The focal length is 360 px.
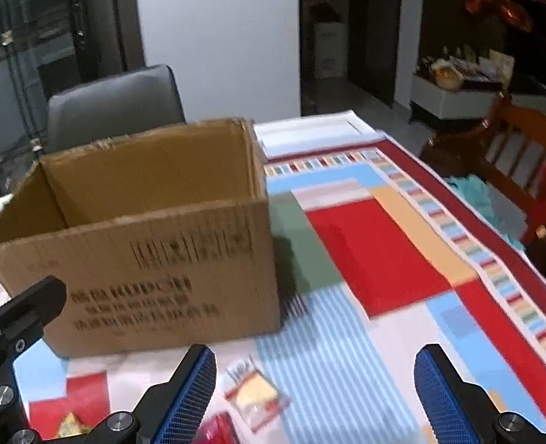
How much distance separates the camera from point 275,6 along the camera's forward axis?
119.0cm

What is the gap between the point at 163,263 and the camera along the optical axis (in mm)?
240

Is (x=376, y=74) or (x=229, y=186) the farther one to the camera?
(x=376, y=74)

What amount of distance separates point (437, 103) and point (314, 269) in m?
2.10

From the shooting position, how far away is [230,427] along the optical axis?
0.807 feet

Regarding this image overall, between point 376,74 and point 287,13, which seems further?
point 376,74

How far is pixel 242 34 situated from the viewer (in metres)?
1.23

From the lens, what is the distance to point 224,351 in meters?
0.30

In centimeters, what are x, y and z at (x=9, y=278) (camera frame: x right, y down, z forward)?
(-21.0, 3.9, 22.8)

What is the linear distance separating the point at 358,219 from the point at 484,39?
252.8 centimetres

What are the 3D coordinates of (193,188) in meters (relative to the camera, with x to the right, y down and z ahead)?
(-0.083, -0.035, 0.371)

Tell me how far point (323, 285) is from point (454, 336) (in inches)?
5.51

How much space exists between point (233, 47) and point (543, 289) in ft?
4.17

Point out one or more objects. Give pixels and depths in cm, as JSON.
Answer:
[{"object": "worktop", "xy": [427, 258], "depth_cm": 37.4}]

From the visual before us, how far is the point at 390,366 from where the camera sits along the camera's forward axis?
0.28 metres

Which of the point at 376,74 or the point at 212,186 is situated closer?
the point at 212,186

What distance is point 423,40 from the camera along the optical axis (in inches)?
82.83

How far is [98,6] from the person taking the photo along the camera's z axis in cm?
108.3
